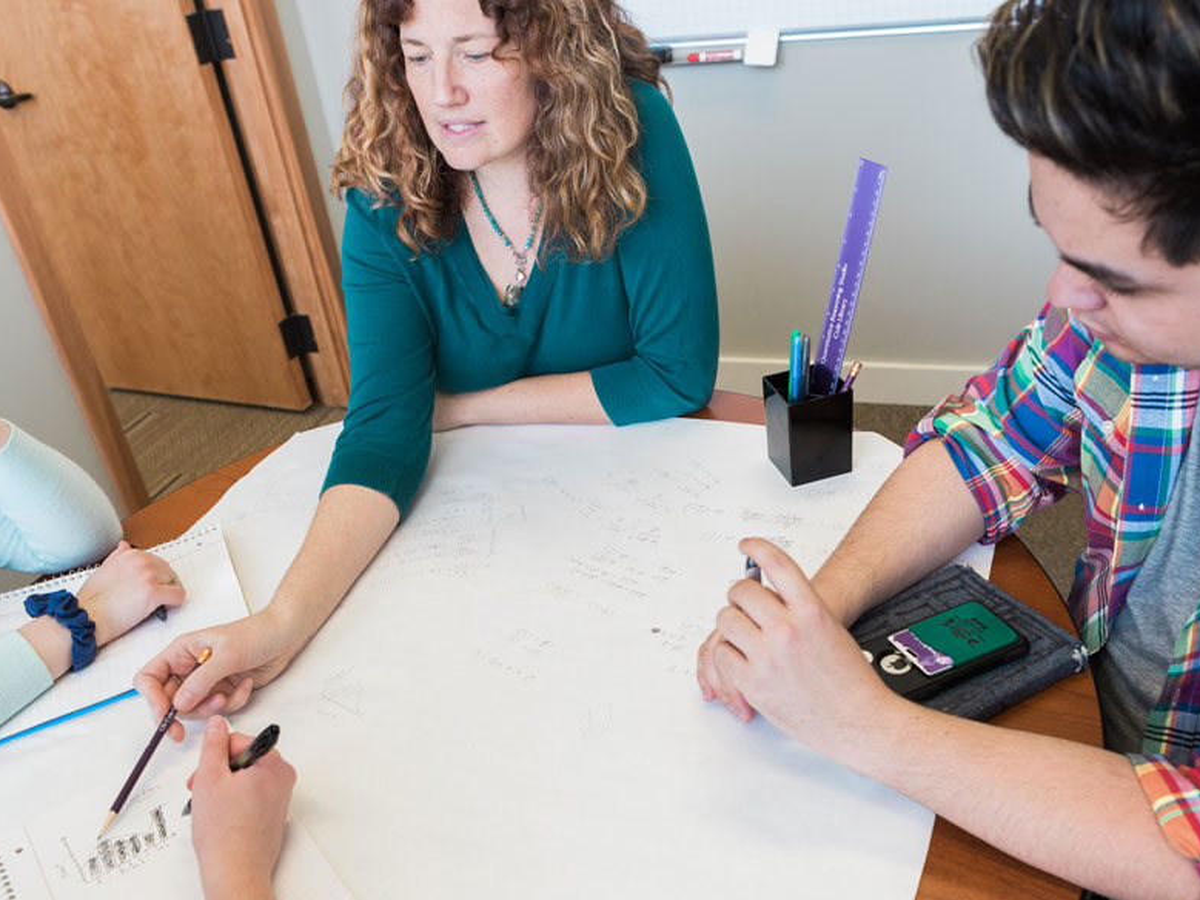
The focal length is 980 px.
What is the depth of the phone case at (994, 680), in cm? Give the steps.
Opposite edges: (852, 628), (1085, 665)
Actual size ≈ 20.5 cm
Size in pixels = √((1085 − 852)² + (665 − 628)²) = 236 px
Depth = focal length × actual size / size in pixels = 980 × 20.5 / 236 = 85.1 cm
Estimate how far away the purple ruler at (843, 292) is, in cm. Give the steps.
Opposite edges: (873, 161), (822, 395)
Actual size ≈ 25.9 cm
Size in pixels = √((873 − 822)² + (395 − 161)²) = 239 px
Depth = focal length × actual size / size in pixels = 980 × 25.9 / 239 = 106.2 cm
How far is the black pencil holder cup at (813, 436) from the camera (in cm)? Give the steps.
Opposite edges: (787, 372), (787, 481)
Actual size ≈ 12.3 cm
Size in pixels = 481 − 372 = 109 px
Depth = focal length × actual size / size in pixels = 980 × 12.3 / 109 = 110.6 cm
